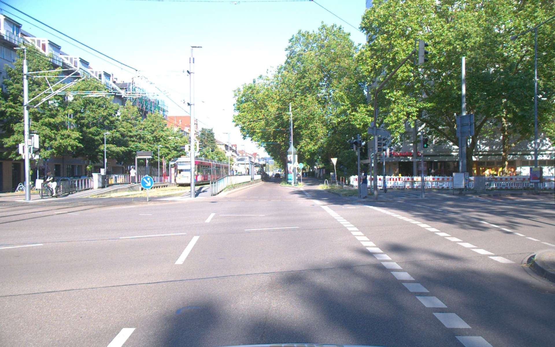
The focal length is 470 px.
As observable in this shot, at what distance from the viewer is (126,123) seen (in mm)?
75333

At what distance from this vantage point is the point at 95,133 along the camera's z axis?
197ft

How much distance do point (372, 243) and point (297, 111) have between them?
2207 inches

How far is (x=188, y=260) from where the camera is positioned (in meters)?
7.51

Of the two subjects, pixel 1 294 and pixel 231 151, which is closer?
pixel 1 294

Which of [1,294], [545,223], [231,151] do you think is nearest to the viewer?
[1,294]

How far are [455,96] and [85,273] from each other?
32.6 meters

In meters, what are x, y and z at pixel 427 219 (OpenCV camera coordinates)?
(4.24, 1.33, 13.56)

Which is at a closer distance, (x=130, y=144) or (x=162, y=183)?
(x=162, y=183)

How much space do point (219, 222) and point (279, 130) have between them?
64996mm

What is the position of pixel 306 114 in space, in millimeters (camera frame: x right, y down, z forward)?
(3283, -7042, 61561)

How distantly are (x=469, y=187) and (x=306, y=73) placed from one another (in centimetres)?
3938

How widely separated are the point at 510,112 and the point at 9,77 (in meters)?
45.0

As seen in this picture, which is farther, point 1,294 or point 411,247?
point 411,247

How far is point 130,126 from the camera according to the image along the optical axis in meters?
75.7

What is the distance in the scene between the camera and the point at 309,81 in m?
64.7

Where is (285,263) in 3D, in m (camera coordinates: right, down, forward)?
(0.06, 1.41, 7.47)

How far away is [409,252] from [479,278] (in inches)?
75.0

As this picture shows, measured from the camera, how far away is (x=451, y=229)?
453 inches

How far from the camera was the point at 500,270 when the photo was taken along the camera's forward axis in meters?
7.22

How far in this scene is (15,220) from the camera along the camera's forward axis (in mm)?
14492

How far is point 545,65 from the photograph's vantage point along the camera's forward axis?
36.4 m

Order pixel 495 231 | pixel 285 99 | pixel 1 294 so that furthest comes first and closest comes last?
pixel 285 99 → pixel 495 231 → pixel 1 294
